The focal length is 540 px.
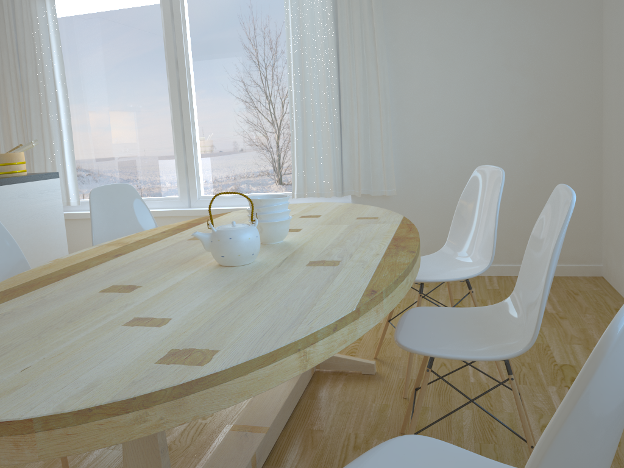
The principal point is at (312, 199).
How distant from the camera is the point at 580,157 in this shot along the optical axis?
3607 millimetres

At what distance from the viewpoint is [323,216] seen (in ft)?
7.76

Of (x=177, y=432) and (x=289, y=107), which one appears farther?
(x=289, y=107)

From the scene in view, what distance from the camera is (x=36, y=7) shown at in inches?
173

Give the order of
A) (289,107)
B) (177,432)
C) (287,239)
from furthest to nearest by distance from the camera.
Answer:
(289,107), (177,432), (287,239)

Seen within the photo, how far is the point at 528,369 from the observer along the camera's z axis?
2369 millimetres

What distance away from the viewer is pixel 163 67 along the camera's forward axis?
14.3ft

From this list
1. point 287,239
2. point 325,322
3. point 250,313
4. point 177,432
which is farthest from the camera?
point 177,432

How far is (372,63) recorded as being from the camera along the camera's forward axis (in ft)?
12.5

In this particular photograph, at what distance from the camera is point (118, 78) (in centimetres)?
449

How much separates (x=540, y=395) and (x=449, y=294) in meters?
0.59

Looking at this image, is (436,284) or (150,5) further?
(150,5)

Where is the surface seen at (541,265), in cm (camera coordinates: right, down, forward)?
(68, 20, 161)

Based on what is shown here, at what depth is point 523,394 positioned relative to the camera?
216 centimetres

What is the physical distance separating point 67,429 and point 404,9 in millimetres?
3566

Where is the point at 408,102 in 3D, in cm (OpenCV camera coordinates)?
(69, -70, 384)

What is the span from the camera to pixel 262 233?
1798 mm

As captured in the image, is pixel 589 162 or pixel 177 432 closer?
pixel 177 432

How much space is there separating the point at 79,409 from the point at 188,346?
232mm

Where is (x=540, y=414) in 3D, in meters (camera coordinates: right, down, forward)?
(0.85, 0.80, 2.00)

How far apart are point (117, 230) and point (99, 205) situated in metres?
0.15

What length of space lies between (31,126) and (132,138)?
84cm

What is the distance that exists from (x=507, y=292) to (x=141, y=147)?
3.06 meters
